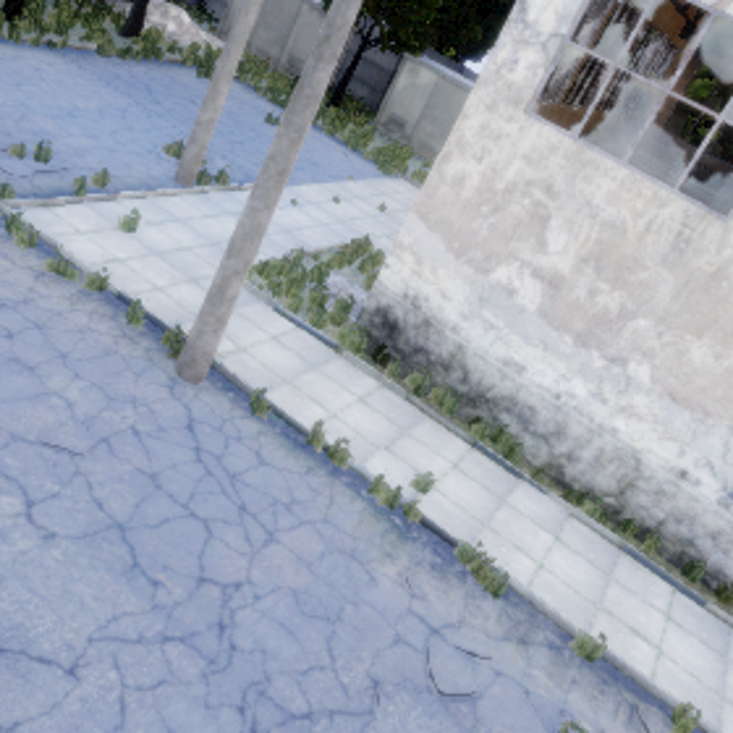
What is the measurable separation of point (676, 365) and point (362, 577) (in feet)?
21.9

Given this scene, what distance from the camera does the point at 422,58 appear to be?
34.7m

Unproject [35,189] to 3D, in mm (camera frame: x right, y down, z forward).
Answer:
(-6509, -3488, 16094)

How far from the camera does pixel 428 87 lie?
34326 mm

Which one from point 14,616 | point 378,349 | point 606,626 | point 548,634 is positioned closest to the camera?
point 14,616

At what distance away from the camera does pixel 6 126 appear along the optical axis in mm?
18106

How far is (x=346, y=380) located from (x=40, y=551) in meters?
7.26

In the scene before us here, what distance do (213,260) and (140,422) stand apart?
6.30m

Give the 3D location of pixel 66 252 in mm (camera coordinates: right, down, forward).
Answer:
(-5202, -1992, 14272)

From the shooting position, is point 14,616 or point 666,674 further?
point 666,674

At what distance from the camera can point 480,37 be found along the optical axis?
112ft

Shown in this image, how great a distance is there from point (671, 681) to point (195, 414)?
767cm

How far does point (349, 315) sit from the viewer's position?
17.7 meters

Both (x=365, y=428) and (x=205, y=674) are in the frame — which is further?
(x=365, y=428)

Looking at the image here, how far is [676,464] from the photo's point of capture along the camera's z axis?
14.4m

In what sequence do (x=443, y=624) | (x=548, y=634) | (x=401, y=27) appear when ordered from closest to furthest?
1. (x=443, y=624)
2. (x=548, y=634)
3. (x=401, y=27)

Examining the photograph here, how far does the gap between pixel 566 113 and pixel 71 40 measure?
16529 mm

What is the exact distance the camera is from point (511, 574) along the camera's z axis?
12.4 meters

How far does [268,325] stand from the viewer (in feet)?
51.3

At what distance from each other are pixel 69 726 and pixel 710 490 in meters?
10.9

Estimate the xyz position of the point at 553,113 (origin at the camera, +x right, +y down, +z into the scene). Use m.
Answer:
(4.22, -5.75, 18.87)

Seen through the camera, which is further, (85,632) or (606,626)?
(606,626)

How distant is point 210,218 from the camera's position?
18885 mm
